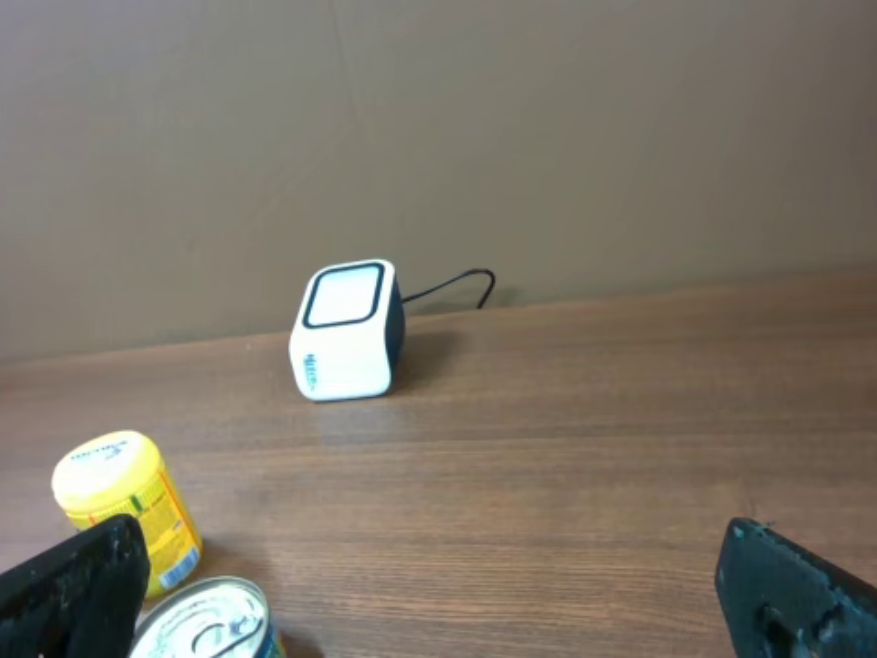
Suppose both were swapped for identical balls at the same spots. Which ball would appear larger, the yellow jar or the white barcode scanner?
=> The yellow jar.
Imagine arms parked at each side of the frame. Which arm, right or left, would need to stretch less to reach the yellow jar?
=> Left.
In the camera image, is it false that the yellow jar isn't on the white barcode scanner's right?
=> No.
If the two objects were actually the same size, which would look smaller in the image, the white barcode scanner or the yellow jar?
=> The white barcode scanner.
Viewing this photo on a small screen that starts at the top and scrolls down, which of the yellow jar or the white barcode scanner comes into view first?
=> The white barcode scanner.
